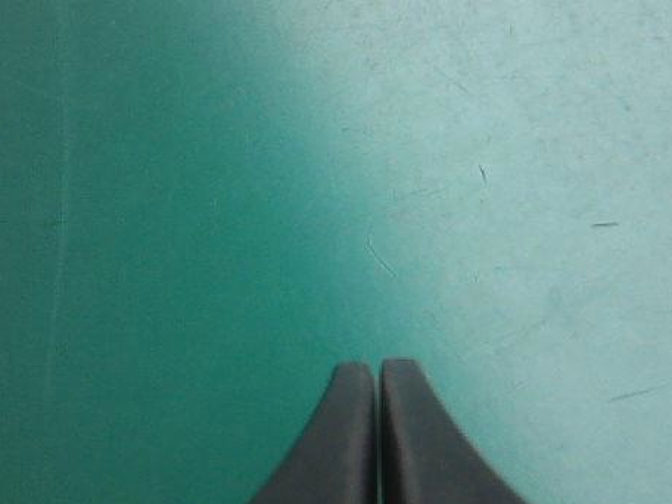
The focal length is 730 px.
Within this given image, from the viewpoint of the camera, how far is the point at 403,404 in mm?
100

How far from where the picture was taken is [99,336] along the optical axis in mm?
300

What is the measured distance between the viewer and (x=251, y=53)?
0.336 m

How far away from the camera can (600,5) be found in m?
0.300

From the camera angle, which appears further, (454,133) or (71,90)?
(71,90)

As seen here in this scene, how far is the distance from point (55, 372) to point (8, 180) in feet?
0.325

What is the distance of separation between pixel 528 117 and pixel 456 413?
12.1 centimetres

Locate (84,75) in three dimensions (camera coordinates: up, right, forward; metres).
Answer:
(0.085, -0.120, 0.355)

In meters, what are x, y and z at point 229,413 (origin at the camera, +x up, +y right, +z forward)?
(-0.060, -0.039, 0.274)

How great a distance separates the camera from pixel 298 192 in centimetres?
30.3

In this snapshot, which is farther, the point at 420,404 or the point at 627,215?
the point at 627,215

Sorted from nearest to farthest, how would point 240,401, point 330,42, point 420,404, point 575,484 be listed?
point 420,404, point 575,484, point 240,401, point 330,42

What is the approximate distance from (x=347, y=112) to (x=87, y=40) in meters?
0.144

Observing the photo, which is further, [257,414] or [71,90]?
[71,90]

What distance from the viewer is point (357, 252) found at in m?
0.286

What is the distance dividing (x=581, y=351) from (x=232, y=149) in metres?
0.167

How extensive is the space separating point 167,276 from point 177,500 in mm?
87

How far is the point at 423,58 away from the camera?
312mm

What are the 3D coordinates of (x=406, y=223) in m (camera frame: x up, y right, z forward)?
(0.011, 0.028, 0.285)

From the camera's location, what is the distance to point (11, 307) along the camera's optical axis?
12.43 inches

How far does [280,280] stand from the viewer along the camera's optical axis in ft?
0.950

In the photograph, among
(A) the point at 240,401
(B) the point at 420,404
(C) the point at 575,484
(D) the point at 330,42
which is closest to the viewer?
(B) the point at 420,404

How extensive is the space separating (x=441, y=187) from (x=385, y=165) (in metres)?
0.026
